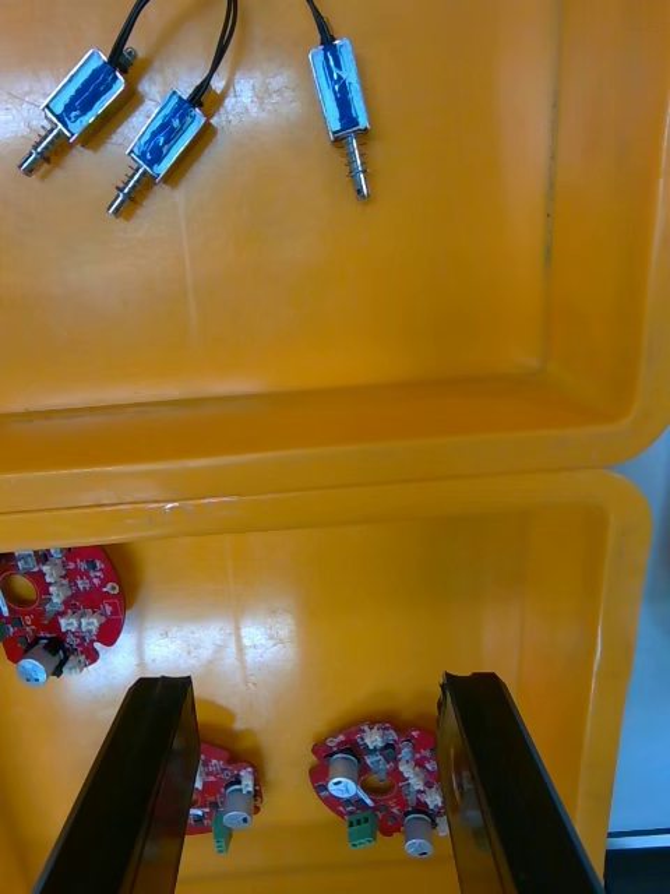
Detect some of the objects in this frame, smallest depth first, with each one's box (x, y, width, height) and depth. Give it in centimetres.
- yellow plastic tray: [0, 0, 670, 511], 23.2 cm
- red circuit board: [0, 546, 126, 120], 24.8 cm
- yellow plastic tray: [0, 472, 649, 422], 27.5 cm
- red circuit board: [187, 743, 75, 92], 28.9 cm
- red circuit board: [310, 724, 135, 113], 29.3 cm

